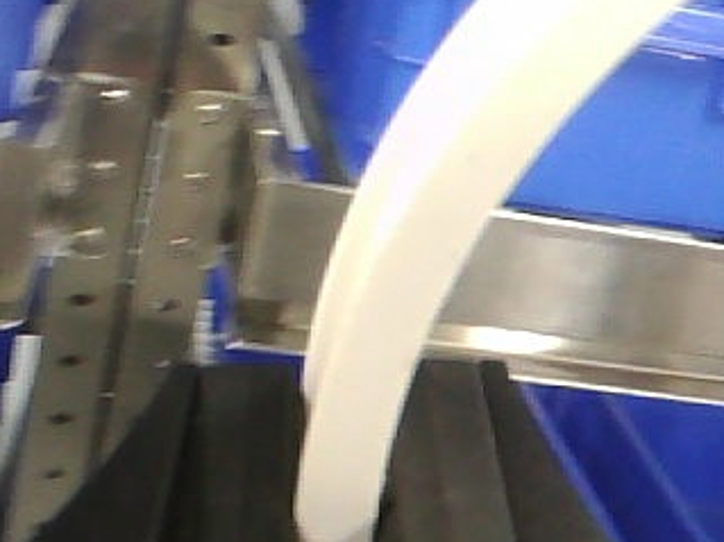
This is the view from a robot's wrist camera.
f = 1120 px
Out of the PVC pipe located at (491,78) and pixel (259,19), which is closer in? The PVC pipe located at (491,78) sits closer.
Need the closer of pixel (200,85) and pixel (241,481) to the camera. It looks like pixel (241,481) is nearer.
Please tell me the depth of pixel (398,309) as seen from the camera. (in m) Close to 0.090m.
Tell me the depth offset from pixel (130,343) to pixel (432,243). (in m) Depth difference is -0.593m.
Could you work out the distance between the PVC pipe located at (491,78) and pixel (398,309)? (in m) The distance is about 0.020m.
